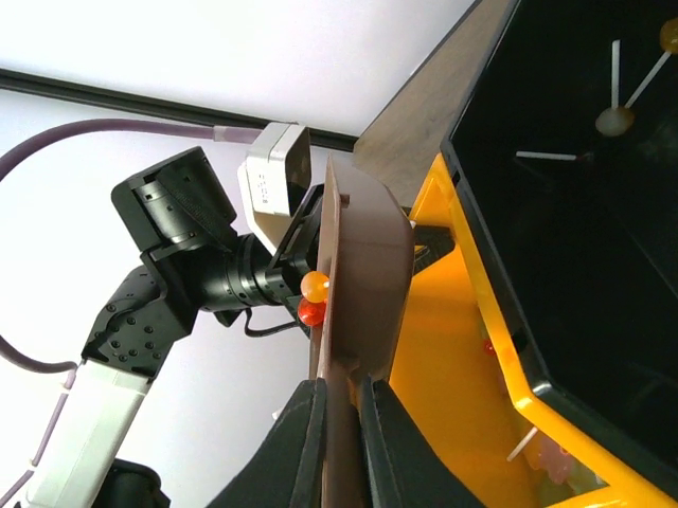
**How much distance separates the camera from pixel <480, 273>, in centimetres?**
Estimated at 16 centimetres.

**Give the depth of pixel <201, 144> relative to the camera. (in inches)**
Looks like 33 inches.

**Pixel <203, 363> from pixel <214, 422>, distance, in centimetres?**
12 centimetres or so.

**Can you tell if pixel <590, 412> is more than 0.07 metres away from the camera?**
Yes.

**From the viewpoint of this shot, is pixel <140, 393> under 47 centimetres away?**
Yes.

